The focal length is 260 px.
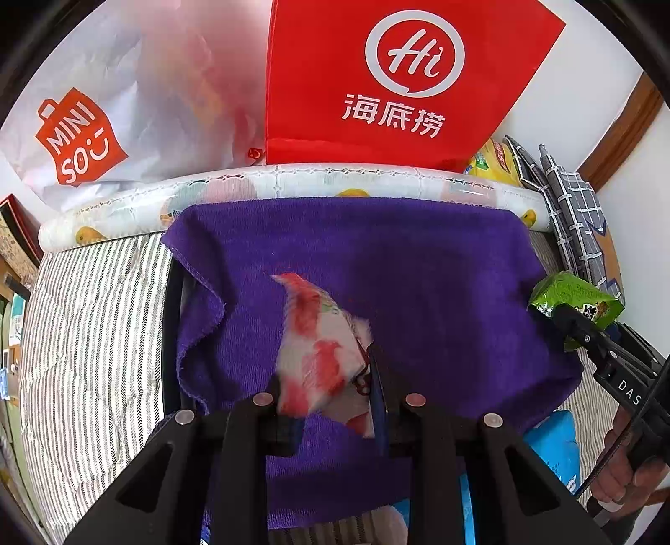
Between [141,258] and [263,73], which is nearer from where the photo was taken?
[141,258]

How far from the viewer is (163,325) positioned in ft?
0.408

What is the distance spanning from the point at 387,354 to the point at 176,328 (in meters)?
0.141

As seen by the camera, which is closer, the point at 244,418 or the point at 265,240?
the point at 244,418

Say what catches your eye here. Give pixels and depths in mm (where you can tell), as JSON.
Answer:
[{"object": "red paper bag", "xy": [398, 76], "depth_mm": 154}, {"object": "white Miniso plastic bag", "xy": [105, 126]}, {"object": "purple towel", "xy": [419, 268], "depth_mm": 214}]

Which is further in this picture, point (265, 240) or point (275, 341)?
point (265, 240)

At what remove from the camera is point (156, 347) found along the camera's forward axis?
5.81 inches

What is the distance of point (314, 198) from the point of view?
19.0 centimetres

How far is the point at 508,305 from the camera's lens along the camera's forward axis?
0.705ft

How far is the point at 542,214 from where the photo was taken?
269 mm

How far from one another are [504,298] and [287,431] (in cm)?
23.4

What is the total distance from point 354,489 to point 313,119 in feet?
0.914

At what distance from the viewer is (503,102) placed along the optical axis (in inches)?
6.39

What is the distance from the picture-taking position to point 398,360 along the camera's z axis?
17.4 centimetres

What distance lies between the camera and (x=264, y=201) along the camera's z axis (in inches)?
7.07

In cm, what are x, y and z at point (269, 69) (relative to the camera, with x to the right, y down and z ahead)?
(-5.4, -16.4, 13.9)

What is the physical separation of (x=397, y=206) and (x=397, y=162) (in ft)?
0.211

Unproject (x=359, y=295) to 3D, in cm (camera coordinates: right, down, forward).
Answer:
(1.5, 0.7, 19.2)
